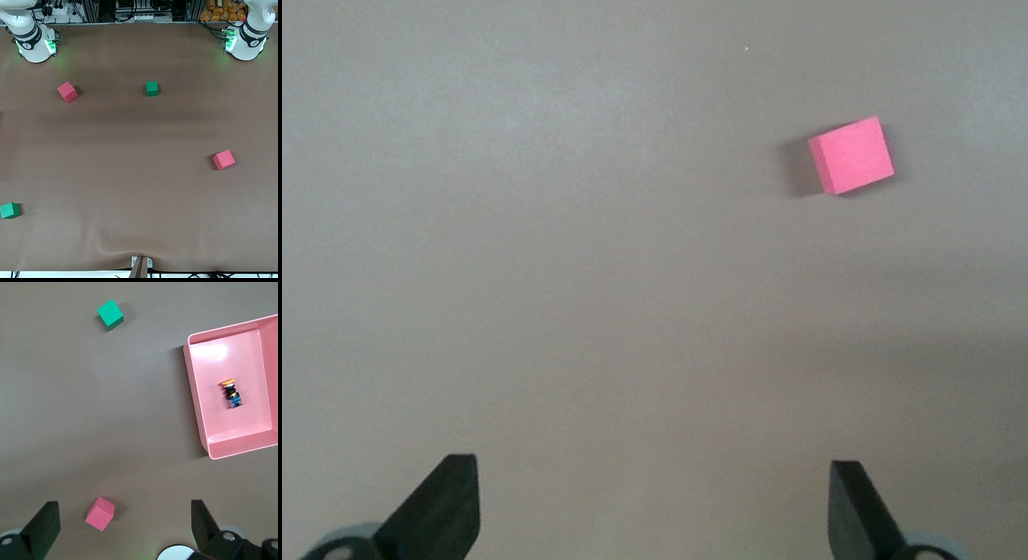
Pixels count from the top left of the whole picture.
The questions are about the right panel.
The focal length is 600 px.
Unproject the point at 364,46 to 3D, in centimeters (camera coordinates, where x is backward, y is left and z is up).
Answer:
(-64.9, 31.0, 24.9)

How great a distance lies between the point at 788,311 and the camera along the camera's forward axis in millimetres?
653

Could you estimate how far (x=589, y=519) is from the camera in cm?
72.2

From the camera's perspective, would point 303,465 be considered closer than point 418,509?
No

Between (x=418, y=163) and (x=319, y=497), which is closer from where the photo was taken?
(x=418, y=163)

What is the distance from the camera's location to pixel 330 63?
65.6 cm

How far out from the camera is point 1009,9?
0.57 metres

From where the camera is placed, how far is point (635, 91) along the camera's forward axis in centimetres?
62.8

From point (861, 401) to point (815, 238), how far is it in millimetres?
194

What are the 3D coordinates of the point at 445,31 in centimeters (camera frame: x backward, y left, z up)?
(-63.7, 22.0, 26.3)

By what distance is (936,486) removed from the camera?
2.204 ft

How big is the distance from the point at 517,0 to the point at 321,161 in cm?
28.0

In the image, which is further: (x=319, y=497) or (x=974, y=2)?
(x=319, y=497)

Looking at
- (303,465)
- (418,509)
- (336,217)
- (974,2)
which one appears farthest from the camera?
(303,465)

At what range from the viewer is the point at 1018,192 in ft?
1.99

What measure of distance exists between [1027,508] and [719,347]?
15.95 inches

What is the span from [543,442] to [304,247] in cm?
34.9

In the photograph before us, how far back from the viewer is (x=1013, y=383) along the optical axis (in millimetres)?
642

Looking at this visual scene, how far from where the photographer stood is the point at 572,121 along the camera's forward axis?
640 millimetres

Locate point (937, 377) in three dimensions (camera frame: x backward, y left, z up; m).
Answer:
(-0.649, -0.316, -0.109)

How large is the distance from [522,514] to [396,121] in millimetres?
474

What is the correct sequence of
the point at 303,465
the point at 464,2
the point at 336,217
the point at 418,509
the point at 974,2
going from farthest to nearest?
1. the point at 303,465
2. the point at 336,217
3. the point at 464,2
4. the point at 974,2
5. the point at 418,509

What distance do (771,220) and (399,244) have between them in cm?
41.4
